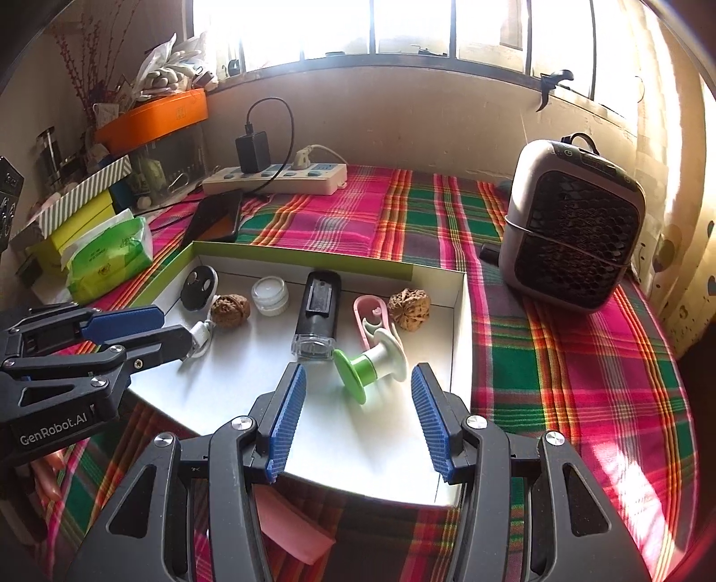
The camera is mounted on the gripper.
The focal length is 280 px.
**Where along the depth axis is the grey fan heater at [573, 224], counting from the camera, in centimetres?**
14.8 cm

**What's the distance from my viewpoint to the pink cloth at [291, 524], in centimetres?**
8.8 cm

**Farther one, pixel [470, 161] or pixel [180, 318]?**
Pixel [470, 161]

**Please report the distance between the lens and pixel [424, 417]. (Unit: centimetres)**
9.4 cm

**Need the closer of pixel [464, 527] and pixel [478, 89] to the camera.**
Pixel [464, 527]

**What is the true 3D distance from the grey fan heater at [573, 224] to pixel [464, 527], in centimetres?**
20.0 cm

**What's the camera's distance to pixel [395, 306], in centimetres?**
17.2 cm

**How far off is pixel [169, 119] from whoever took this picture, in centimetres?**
34.3 cm

